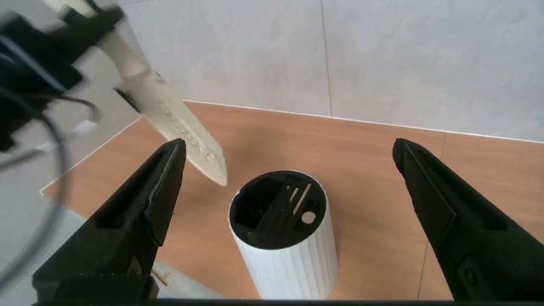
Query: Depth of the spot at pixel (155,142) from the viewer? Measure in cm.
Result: Estimated at 99.5cm.
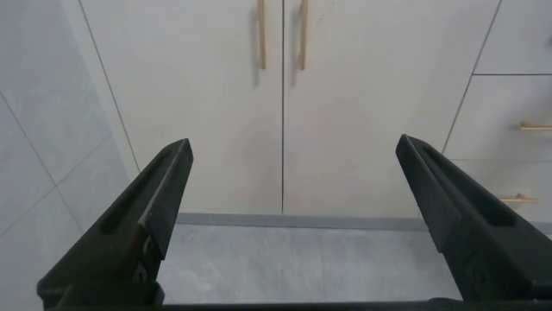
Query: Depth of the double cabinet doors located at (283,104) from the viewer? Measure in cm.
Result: Estimated at 65.2cm.
